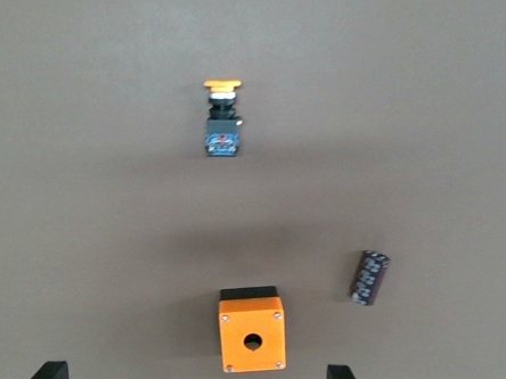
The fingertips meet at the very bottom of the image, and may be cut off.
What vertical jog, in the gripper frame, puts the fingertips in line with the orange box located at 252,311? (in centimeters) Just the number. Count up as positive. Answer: -8.5
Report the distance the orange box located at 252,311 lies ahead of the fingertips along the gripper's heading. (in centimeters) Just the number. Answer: 32.3
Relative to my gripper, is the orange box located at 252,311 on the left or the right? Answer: right
